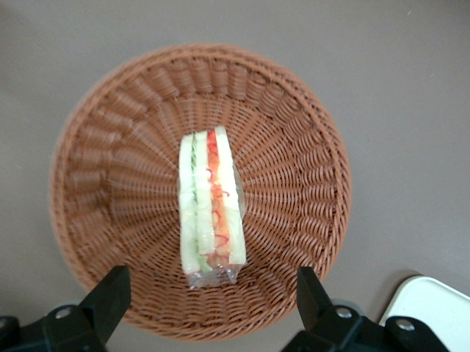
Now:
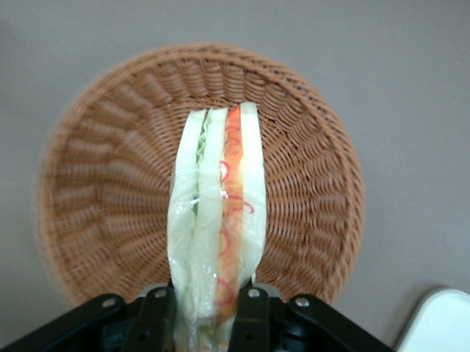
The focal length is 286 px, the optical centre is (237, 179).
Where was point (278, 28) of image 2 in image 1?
[277, 36]
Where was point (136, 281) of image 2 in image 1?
[137, 265]
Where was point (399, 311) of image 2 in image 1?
[379, 296]
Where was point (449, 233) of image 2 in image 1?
[423, 226]
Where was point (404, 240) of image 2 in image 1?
[384, 231]
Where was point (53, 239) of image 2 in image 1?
[62, 219]
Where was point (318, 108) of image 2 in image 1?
[312, 106]
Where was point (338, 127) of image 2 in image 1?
[330, 124]
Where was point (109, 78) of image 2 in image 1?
[124, 69]
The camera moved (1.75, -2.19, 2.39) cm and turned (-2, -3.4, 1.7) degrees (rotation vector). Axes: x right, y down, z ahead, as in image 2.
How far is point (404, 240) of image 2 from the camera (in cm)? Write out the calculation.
Match in image 1: (384, 231)
Lens distortion: small
Without the rotation = (384, 231) rotated by (2, 3.4, -1.7) degrees = (407, 218)
Parallax in y = 218 − 240 = -22 px
Pixels from centre = 218 − 179 = 39 px
Depth = (focal length × move down − pixels from centre × move ahead) / parallax = (286 × (-2.19) − 39 × 2.39) / (-22) = (-626.34 − 93.21) / (-22) = -719.55 / (-22) = 32.7 cm
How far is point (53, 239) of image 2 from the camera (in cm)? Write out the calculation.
Match in image 1: (62, 219)
Lens distortion: small
Without the rotation = (62, 219) rotated by (2, 3.4, -1.7) degrees = (86, 212)
Parallax in x = 86 − 53 = 33 px
Pixels from centre = 86 − 237 = -151 px
Depth = (focal length × move right − pixels from centre × move ahead) / parallax = (286 × 1.75 − (-151) × 2.39) / 33 = (500.5 − (-360.89)) / 33 = 861.39 / 33 = 26.1 cm
